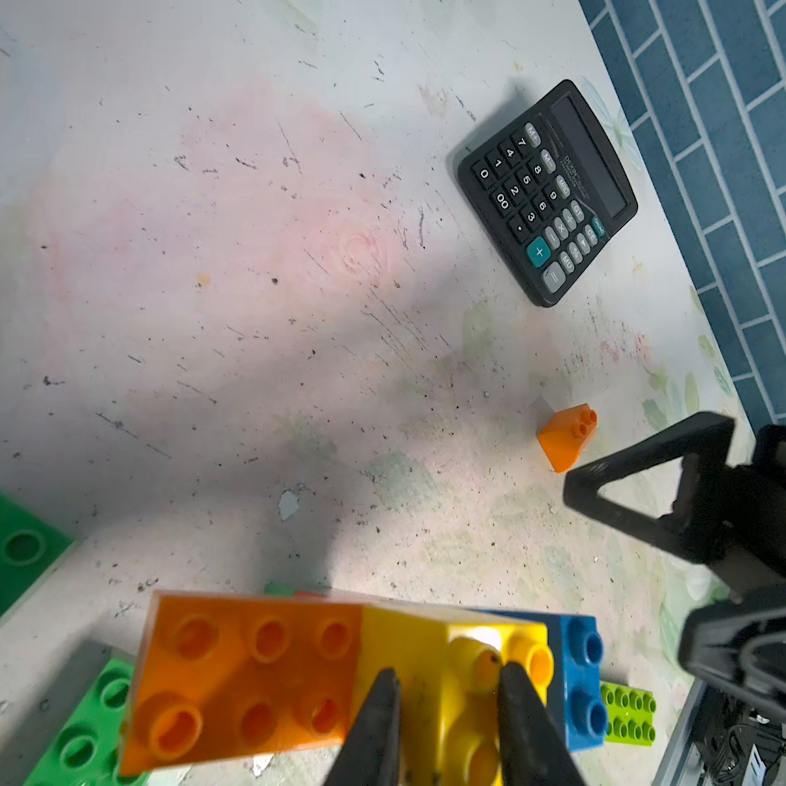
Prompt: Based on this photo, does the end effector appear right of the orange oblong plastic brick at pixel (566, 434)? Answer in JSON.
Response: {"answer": false}

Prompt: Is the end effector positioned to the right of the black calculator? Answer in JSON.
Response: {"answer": false}

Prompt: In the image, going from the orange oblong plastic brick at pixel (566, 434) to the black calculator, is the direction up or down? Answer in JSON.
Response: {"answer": "up"}

